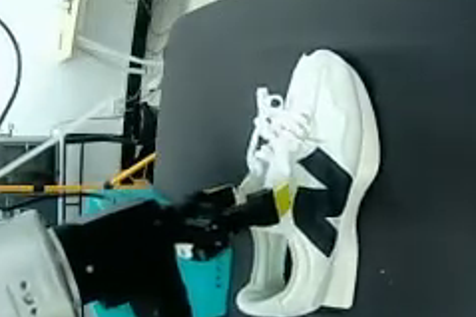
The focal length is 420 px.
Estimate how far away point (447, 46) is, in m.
0.341
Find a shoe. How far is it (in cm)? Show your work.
Position in the image: (317, 134)
Edges: (300, 315), (327, 51)
Span in the image = sqrt((327 - 300)^2 + (315 - 51)^2) = 265 px
Actual span: about 27.7 cm
Depth = focal length * actual span / span in the image = 420 * 27.7 / 265 = 43.9 cm
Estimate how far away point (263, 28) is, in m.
0.588
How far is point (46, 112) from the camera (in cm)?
298.0
